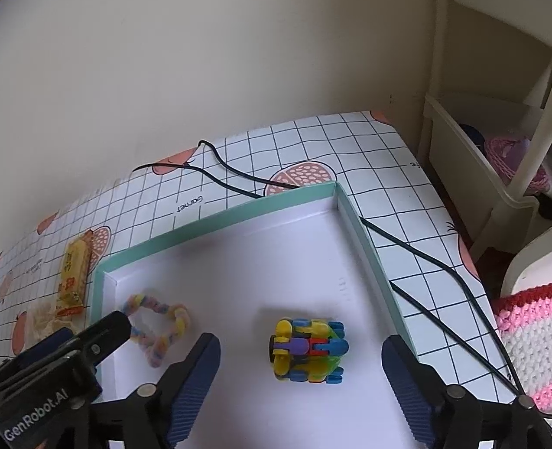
1. Work out how far the spot at pixel (275, 180) is from the camera's viewpoint. [millimeters]
262
2. Work out how far the spot at pixel (303, 301) is from the camera's viewpoint. [millimeters]
178
3. Work out how far the spot at pixel (421, 344) is from the camera's viewpoint. [millimeters]
145
4. Work out how far the spot at pixel (339, 105) is from the camera's viewpoint. [millimeters]
349
5. Work out how far the spot at pixel (309, 304) is from the camera's viewpoint. [millimeters]
176
